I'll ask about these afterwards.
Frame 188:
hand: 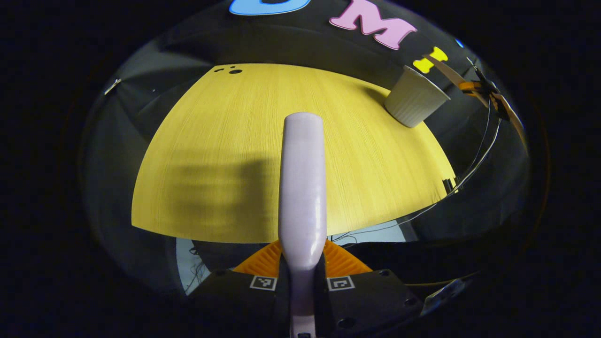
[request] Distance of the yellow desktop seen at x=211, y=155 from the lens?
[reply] Approximately 0.247 m.
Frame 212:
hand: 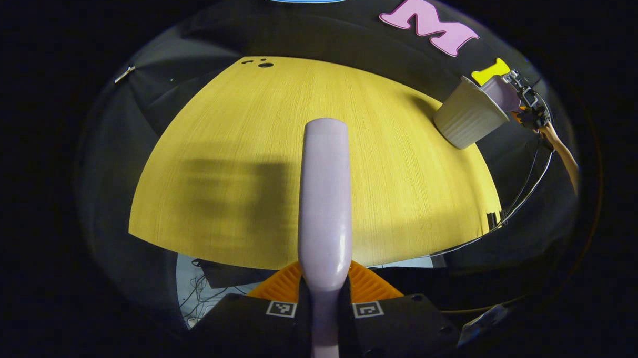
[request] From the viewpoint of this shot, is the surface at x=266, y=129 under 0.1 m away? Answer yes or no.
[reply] No.
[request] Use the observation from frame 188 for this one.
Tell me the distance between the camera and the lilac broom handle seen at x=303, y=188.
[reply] Approximately 0.110 m.
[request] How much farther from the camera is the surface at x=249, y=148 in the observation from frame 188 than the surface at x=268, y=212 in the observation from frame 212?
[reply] 0.050 m.
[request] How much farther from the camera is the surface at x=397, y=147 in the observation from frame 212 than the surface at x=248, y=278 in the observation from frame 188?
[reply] 0.287 m.
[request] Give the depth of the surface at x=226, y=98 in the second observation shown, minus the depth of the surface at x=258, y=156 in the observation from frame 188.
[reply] 0.048 m.
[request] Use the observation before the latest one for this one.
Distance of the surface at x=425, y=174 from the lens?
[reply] Approximately 0.359 m.
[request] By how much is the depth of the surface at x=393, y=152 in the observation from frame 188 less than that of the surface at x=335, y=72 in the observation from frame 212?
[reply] 0.107 m.
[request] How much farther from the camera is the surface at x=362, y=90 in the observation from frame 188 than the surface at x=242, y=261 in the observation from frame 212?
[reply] 0.343 m.
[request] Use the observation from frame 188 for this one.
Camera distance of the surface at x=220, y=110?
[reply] Approximately 0.307 m.
